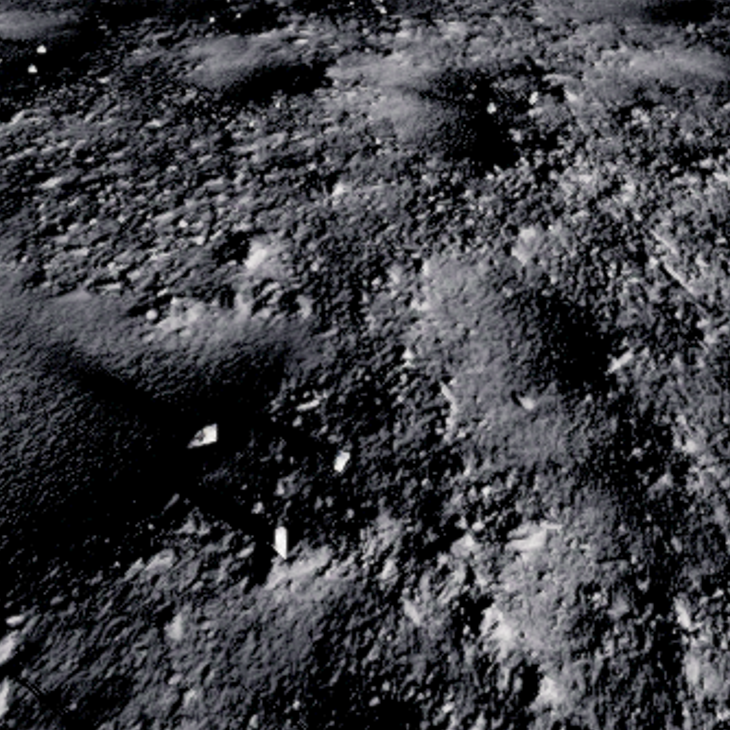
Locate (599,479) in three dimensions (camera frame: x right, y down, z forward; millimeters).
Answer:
(585, 279, 1923)

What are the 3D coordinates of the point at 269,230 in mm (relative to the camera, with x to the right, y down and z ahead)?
(-347, -486, 2433)

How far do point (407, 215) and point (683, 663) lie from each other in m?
1.64

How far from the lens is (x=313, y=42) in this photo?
12.4ft

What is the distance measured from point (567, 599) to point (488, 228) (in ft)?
4.75

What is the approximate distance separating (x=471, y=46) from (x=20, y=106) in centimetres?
260

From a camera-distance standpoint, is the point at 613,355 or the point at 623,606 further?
the point at 613,355

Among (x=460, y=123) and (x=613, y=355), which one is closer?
(x=613, y=355)

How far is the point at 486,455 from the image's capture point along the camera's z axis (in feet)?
6.25

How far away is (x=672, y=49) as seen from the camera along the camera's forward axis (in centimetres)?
471

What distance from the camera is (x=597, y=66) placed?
4208 mm

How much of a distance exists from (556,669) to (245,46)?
10.8 feet

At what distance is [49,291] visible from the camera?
2024 mm

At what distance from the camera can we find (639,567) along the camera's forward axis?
176 centimetres

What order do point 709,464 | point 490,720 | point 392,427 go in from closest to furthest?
point 490,720 → point 392,427 → point 709,464

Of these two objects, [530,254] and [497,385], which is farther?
[530,254]

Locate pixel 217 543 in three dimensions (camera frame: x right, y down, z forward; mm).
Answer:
(-337, 389, 1579)

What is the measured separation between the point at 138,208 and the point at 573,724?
196 cm

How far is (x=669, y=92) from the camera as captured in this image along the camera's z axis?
4.09 metres

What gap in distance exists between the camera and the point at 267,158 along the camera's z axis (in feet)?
9.13

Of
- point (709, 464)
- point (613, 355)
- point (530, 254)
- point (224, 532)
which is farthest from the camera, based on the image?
point (530, 254)

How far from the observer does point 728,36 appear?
17.0ft

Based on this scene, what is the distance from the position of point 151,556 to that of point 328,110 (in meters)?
2.33
